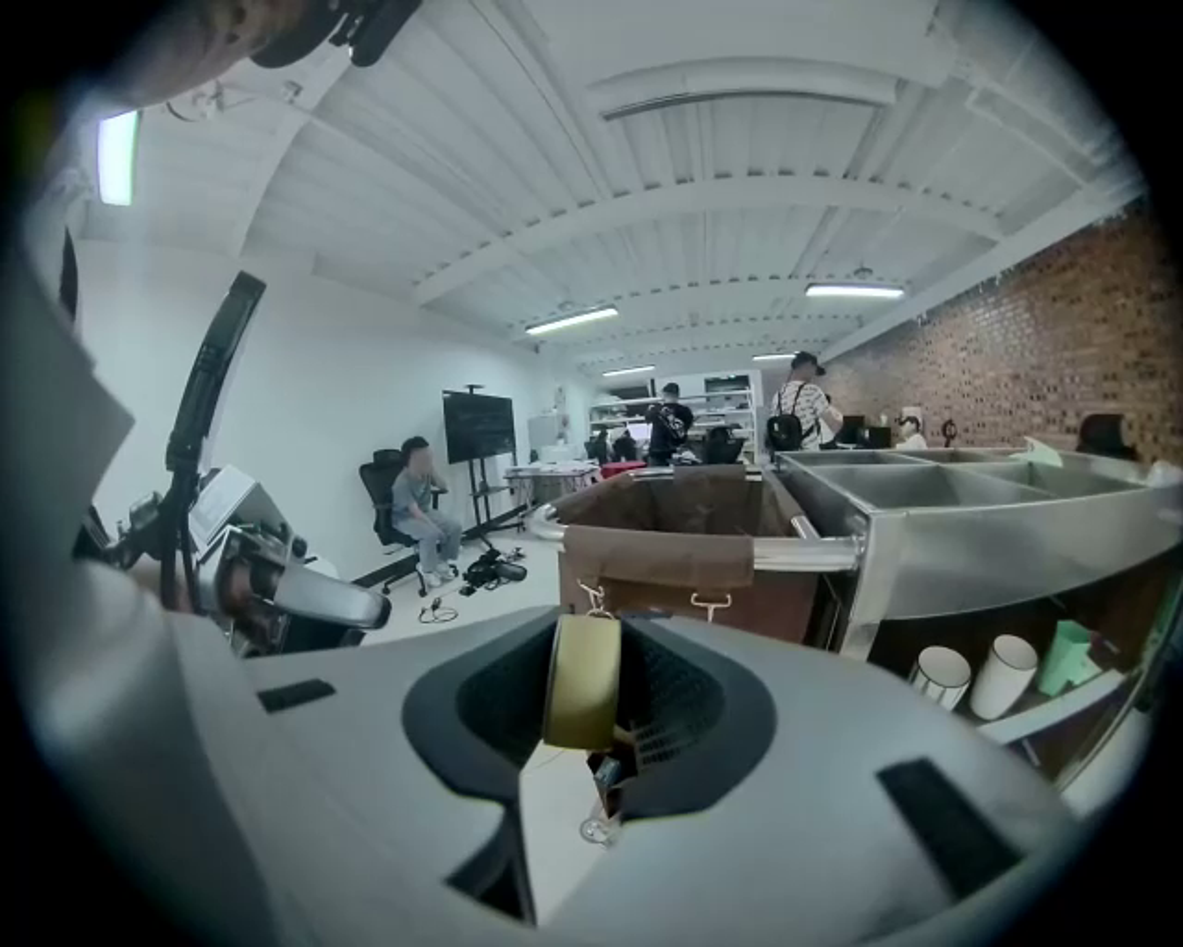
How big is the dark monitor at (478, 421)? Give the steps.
Actual span ≈ 78.7 cm
Edges: (476, 395), (482, 458)
Span in pixels = sqrt((482 - 476)^2 + (458 - 395)^2) = 63 px
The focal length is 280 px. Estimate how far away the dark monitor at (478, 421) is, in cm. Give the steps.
Distance from the camera = focal length * actual span / span in pixels = 280 * 78.7 / 63 = 349.8 cm
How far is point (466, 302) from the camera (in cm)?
296.2
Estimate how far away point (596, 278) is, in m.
2.87
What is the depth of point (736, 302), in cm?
330.5
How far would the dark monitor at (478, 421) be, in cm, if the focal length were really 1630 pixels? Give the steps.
Distance from the camera = focal length * actual span / span in pixels = 1630 * 78.7 / 63 = 2036.2 cm
